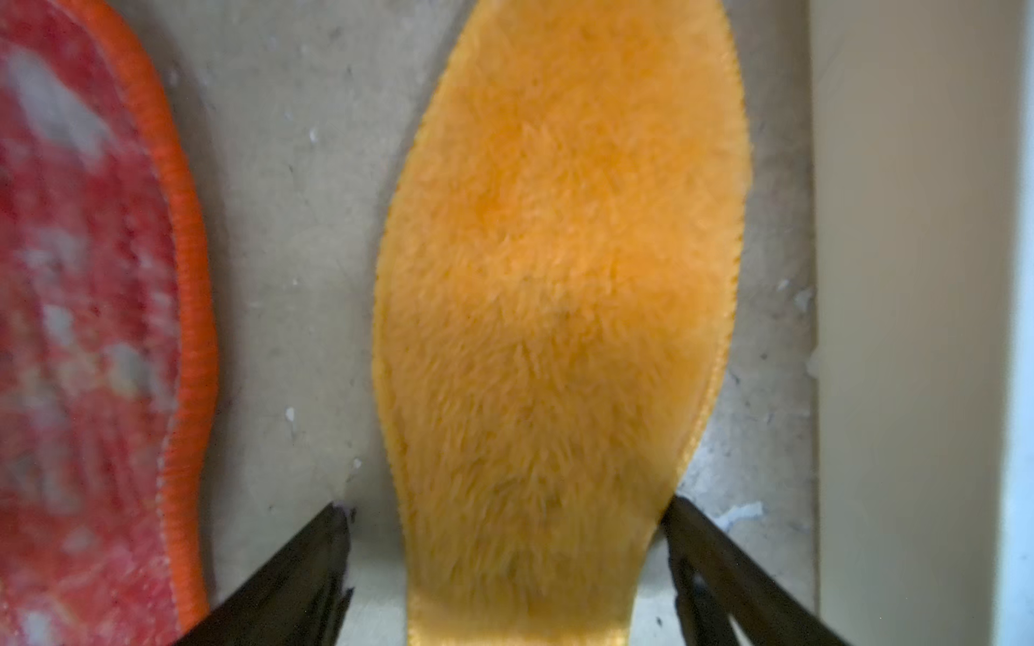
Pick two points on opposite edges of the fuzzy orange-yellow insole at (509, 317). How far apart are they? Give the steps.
True span ≈ 7.8 cm
Edge pixels: (375, 305), (728, 337)
Span in the image = √((728 - 375)² + (337 - 305)²) = 354 px
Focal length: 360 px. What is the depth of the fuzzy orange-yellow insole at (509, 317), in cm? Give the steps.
Depth = focal length × true span / span in the image = 360 × 7.8 / 354 = 7.9 cm
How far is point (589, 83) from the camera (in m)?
0.071
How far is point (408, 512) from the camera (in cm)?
8.6
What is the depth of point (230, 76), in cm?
7.9
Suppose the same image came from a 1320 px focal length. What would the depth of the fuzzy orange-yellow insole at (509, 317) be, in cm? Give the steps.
Depth = focal length × true span / span in the image = 1320 × 7.8 / 354 = 29.1 cm
